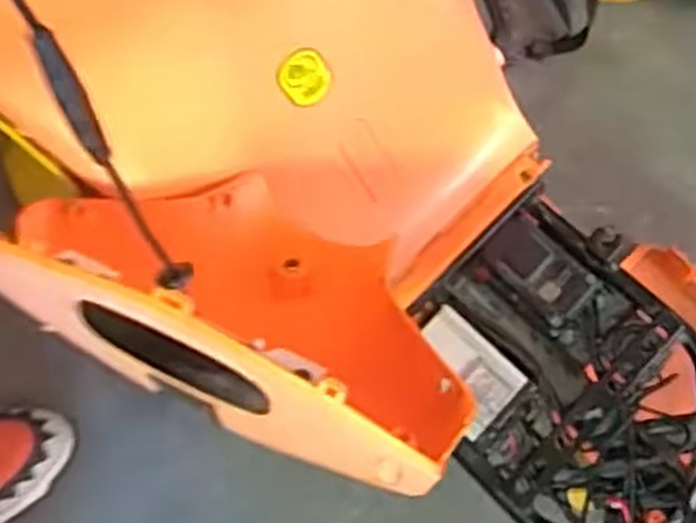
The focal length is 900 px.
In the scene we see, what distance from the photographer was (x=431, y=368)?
53.3cm

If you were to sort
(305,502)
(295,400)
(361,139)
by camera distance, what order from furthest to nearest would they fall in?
1. (305,502)
2. (361,139)
3. (295,400)

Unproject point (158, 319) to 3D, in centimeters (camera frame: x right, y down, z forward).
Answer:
(-9.2, 2.7, 48.2)

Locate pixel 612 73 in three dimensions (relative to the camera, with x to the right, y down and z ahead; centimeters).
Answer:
(34.6, -24.4, 112.8)

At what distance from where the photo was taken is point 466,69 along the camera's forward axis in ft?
2.307

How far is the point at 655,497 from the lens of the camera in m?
0.698

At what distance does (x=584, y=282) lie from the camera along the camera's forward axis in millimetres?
767

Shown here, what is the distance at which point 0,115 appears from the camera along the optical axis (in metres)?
0.504

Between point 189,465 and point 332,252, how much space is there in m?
0.457

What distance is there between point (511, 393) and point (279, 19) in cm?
36.5

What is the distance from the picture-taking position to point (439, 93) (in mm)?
697

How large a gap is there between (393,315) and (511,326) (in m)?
0.263

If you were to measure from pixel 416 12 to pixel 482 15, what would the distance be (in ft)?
0.290

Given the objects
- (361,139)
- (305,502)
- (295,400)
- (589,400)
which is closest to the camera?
(295,400)

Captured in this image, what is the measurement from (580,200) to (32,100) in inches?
29.79

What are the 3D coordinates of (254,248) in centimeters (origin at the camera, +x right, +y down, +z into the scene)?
(-5.9, -1.0, 60.7)

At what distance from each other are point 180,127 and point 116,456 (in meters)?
0.532

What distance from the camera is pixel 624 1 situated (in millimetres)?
1140

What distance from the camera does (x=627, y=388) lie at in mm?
738

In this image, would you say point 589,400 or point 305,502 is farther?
point 305,502

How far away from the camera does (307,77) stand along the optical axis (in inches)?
23.03

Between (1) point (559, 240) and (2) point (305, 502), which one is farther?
(2) point (305, 502)
